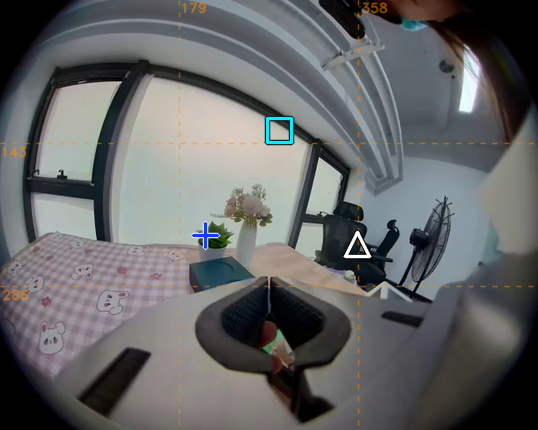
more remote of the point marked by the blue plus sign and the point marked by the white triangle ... point marked by the white triangle
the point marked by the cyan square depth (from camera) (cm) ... 105.1
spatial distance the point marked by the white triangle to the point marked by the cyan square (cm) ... 142.0
